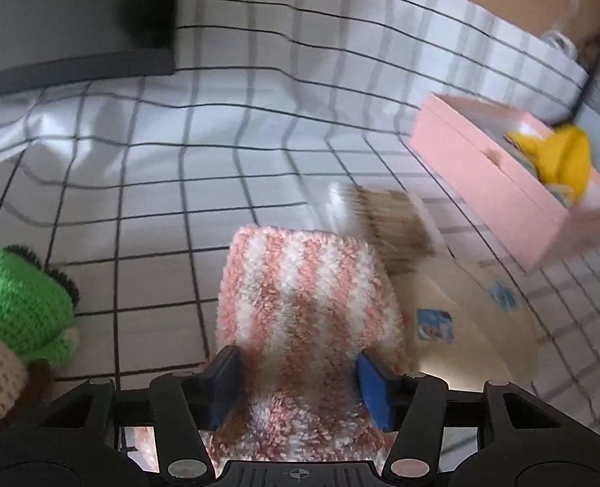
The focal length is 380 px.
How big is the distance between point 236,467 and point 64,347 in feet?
0.468

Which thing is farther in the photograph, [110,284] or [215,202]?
[215,202]

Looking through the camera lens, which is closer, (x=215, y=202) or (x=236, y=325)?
(x=236, y=325)

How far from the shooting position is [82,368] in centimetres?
16.9

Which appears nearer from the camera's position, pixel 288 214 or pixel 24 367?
pixel 24 367

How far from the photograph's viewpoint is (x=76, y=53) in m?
0.190

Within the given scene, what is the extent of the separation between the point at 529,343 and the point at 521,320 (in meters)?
0.014

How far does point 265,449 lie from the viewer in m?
0.115

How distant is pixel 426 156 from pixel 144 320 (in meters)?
0.310

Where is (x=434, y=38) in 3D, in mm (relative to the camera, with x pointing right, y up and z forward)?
(154, 241, 371)

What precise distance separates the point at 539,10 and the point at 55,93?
606mm

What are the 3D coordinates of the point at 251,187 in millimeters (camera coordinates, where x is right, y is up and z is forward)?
(-38, 45, 297)

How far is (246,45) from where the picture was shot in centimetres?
31.6

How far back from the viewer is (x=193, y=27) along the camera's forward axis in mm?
296

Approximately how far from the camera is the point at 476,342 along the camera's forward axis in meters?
0.174

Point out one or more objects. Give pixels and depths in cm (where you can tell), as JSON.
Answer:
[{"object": "dark monitor", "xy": [30, 6], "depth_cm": 15.5}, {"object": "pink box", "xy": [509, 178], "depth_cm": 28.2}, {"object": "yellow funnel", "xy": [559, 158]}, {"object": "round beige cushion", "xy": [464, 334], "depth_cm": 17.6}, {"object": "folded pink-and-white fuzzy cloth", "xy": [305, 299], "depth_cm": 15.3}]

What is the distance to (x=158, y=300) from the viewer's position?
210mm

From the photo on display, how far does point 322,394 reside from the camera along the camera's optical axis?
129 mm
